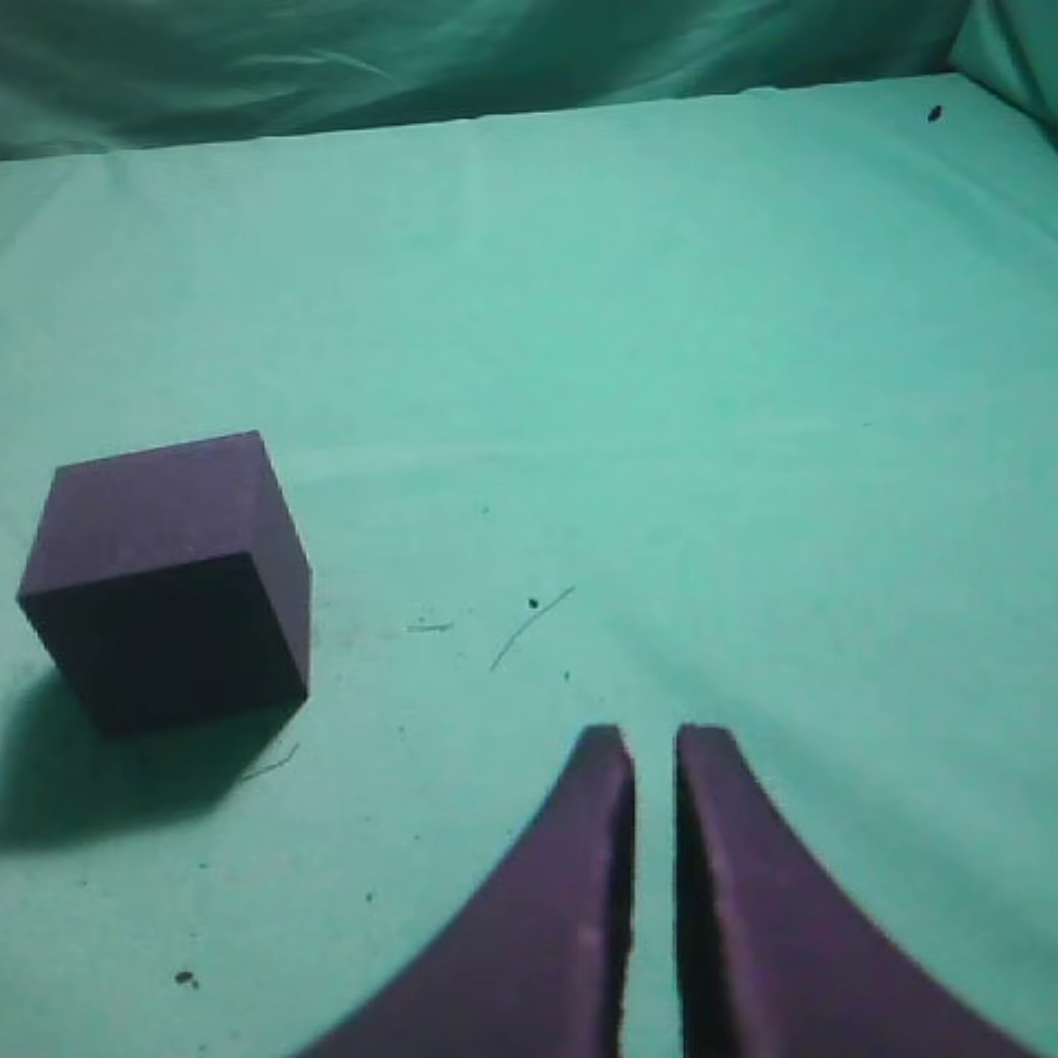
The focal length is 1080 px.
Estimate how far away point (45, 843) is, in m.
0.27
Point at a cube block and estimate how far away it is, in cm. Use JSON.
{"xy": [166, 583], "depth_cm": 26.8}
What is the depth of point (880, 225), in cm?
51.8
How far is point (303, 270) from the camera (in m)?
0.52
